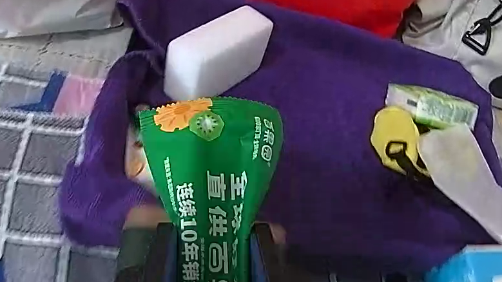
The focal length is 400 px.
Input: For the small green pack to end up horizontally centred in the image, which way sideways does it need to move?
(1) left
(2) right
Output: 1
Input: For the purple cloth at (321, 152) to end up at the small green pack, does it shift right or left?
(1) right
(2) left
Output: 1
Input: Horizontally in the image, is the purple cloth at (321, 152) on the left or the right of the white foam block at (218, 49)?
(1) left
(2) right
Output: 2
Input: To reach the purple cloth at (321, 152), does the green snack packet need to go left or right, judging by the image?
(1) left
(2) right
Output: 2
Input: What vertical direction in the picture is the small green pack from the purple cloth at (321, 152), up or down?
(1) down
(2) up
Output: 2
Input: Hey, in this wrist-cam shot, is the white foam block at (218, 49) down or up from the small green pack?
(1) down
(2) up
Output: 2
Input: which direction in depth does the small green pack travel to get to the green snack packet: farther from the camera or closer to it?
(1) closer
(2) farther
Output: 1
